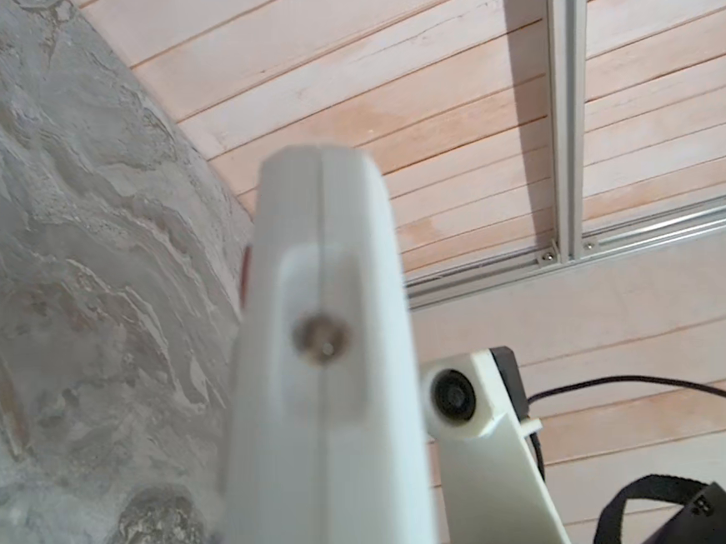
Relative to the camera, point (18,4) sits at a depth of 33.1 centimetres.
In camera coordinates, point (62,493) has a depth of 29.4 centimetres.
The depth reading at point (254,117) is 57.5 centimetres.
